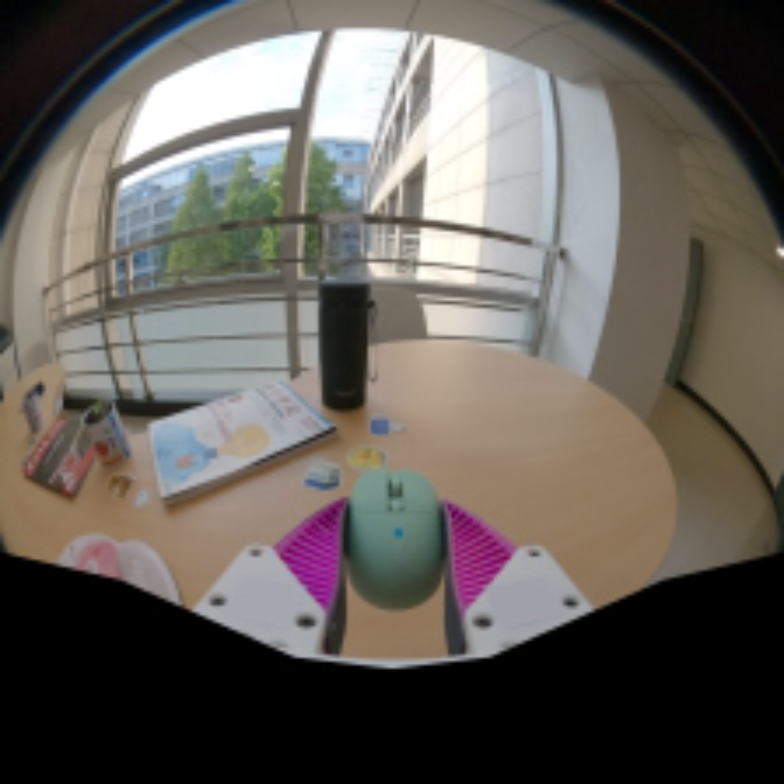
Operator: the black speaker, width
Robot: roughly 74 mm
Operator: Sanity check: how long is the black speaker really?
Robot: I'd put the black speaker at 209 mm.
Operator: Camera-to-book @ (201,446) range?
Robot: 385 mm.
